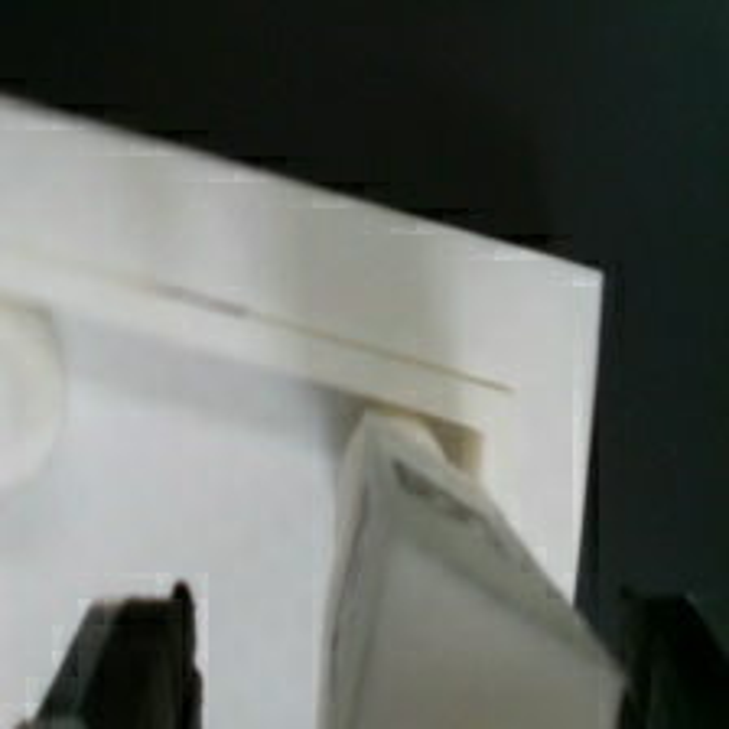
how much deeper in the frame is pixel (245,43) than the leg located at (450,561)
Round it. Answer: 3 in
how much deeper in the frame is pixel (21,639) than pixel (427,353)
Round it. Answer: 1 in
how much deeper in the frame is pixel (310,623) than pixel (519,346)
Round it. Answer: 1 in
